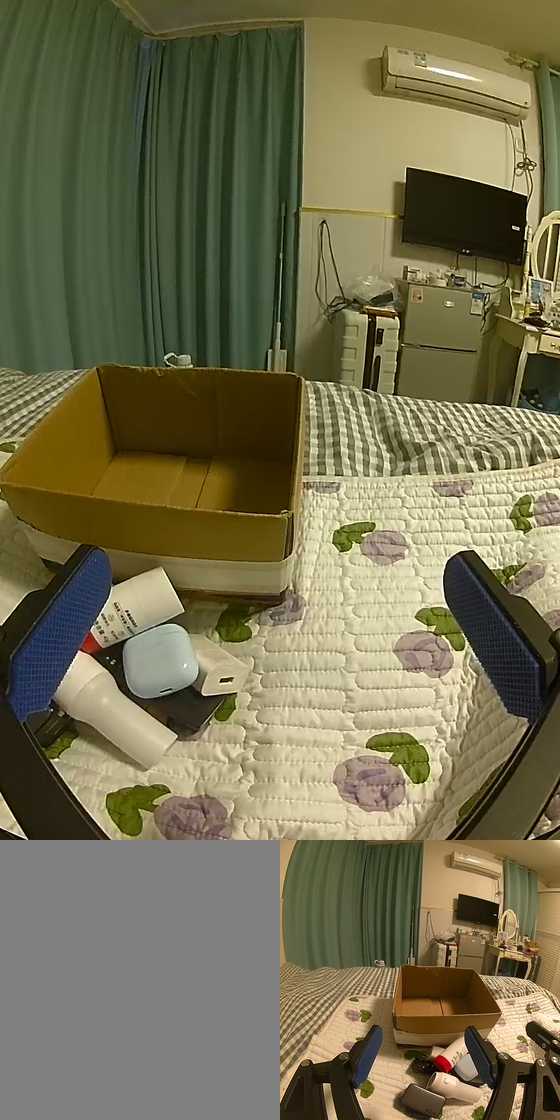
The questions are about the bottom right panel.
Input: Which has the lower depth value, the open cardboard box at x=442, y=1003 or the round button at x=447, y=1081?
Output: The round button, I think.
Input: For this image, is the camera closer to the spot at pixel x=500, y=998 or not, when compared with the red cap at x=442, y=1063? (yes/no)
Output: No
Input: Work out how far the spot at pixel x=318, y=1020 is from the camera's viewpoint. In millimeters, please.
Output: Maybe 258 mm.
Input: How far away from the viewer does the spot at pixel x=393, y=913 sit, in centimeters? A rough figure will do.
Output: I'd say 204 cm.
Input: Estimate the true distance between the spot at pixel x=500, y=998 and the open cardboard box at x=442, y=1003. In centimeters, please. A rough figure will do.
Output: Best guess: 23 cm.
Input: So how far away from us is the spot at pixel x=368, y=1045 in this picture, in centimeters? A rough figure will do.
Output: Somewhere near 8 cm.
